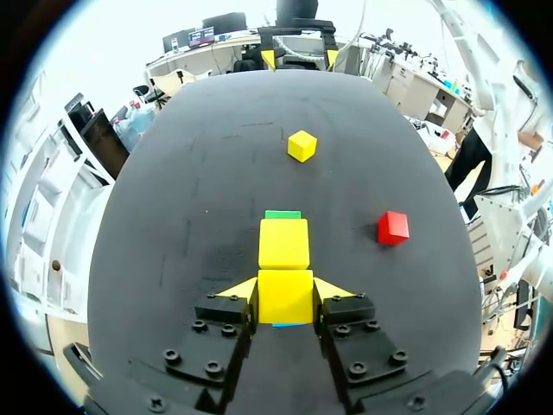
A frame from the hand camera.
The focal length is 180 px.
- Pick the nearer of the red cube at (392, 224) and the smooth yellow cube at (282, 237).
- The smooth yellow cube
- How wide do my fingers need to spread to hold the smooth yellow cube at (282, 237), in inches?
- ~1.1 inches
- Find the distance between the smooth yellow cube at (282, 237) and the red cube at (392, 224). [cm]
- ~14.7 centimeters
